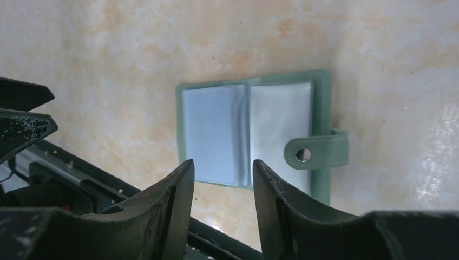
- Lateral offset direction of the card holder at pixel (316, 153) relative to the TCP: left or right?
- right
